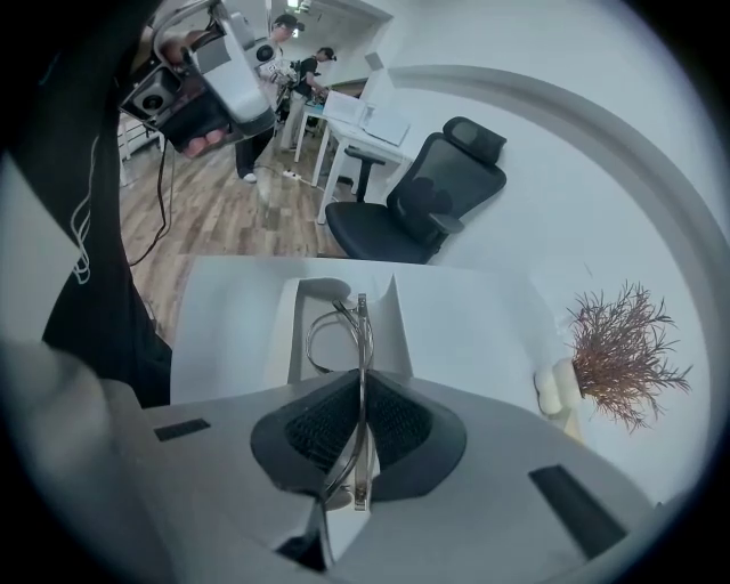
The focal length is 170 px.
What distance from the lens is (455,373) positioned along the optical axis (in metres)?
0.178

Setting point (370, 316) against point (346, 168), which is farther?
point (346, 168)

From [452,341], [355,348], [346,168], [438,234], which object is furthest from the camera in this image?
[346,168]

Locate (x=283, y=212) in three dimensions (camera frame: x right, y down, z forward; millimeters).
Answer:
(-723, -676, 1391)

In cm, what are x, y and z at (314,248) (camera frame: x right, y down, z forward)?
(-38.3, -30.8, 127.5)

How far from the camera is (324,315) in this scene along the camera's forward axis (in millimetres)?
153

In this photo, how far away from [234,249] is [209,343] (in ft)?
4.066

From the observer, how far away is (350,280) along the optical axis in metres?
0.195

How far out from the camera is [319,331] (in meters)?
0.143

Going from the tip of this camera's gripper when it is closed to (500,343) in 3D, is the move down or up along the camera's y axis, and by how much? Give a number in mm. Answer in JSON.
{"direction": "down", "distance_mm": 43}

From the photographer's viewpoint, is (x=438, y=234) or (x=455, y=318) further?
(x=438, y=234)

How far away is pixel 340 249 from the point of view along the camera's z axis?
1376mm

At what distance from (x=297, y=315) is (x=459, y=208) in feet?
3.120

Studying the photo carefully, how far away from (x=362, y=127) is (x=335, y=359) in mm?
1914

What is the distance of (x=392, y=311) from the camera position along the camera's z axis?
0.458ft

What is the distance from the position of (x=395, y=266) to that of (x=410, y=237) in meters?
0.821

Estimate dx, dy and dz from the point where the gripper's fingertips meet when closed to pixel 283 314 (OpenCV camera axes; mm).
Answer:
(-57, -32, 23)

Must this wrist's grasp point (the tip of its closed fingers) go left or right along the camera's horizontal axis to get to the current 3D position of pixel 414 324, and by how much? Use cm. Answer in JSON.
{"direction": "right", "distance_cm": 6.6}

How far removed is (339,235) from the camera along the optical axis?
798 mm

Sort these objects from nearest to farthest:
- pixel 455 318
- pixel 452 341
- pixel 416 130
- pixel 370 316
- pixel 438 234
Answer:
1. pixel 370 316
2. pixel 452 341
3. pixel 455 318
4. pixel 438 234
5. pixel 416 130

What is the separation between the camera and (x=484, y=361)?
0.207m

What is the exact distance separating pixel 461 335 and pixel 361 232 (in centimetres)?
71.8

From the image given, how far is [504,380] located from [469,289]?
16.9 cm

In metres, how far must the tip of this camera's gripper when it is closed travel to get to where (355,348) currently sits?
0.037

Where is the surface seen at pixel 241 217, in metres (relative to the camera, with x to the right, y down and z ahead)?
(-1.021, -0.589, 1.196)

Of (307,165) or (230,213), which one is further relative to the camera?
(307,165)

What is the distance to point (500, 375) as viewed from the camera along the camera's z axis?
203 millimetres
